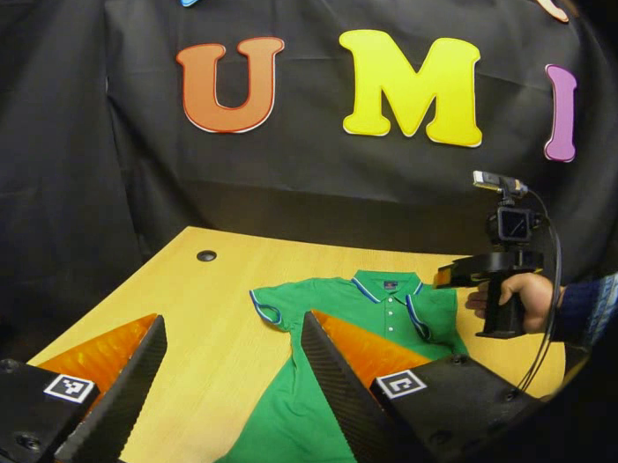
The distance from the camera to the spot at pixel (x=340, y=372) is 3.9 inches.
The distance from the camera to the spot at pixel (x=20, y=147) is 15.7 inches.
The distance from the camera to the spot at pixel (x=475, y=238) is 26.8 inches.
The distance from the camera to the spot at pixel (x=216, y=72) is 23.0 inches.
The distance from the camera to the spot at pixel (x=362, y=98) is 22.4 inches.
